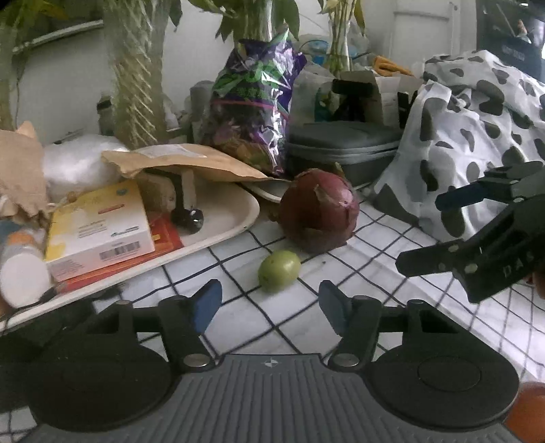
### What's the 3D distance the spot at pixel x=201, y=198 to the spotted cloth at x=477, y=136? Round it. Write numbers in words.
forty-five centimetres

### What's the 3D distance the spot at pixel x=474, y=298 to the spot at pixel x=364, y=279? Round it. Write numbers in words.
twelve centimetres

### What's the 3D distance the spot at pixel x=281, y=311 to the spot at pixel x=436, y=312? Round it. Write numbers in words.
twelve centimetres

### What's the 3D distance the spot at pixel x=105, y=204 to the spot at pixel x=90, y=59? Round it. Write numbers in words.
sixty-seven centimetres

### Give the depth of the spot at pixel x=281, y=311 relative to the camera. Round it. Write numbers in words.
eighteen centimetres

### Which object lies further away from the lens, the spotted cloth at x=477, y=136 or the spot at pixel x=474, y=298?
the spotted cloth at x=477, y=136

